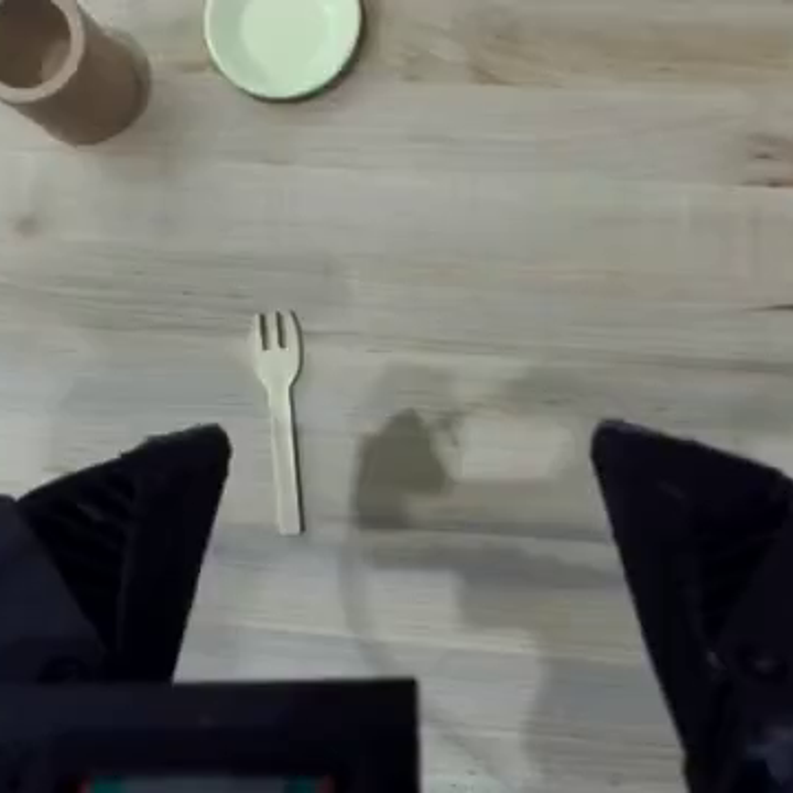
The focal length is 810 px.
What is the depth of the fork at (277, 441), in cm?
40.5
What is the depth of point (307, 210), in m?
0.411
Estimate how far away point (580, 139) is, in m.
0.400
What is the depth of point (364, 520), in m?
0.402
